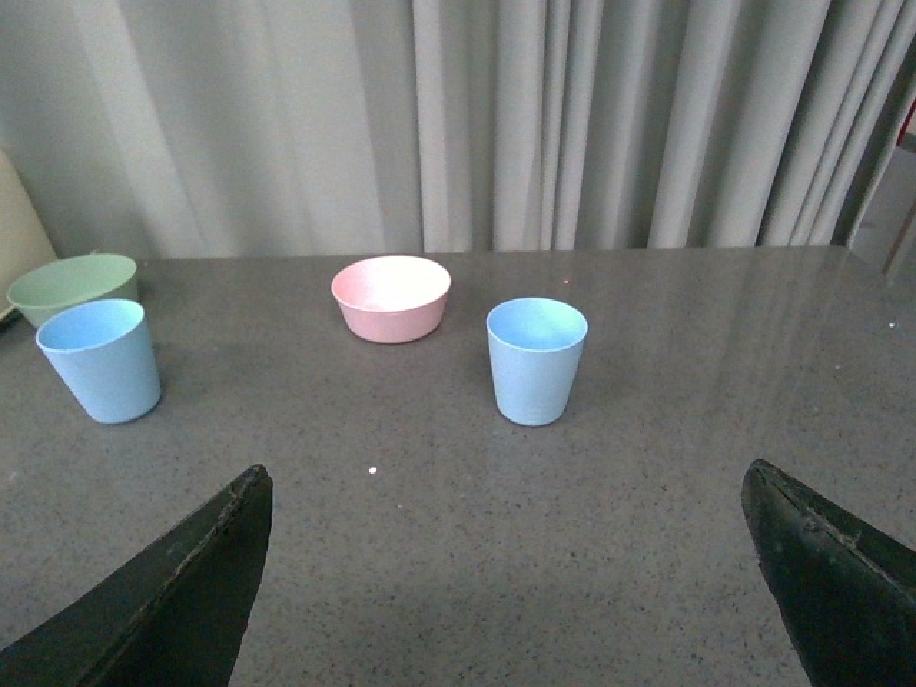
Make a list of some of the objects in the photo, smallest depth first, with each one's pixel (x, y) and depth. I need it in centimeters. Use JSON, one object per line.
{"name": "light blue cup", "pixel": [102, 351], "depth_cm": 42.2}
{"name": "light blue cup", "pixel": [536, 345], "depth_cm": 47.9}
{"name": "green bowl", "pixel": [49, 289], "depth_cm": 61.4}
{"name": "pink bowl", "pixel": [394, 298], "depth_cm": 63.0}

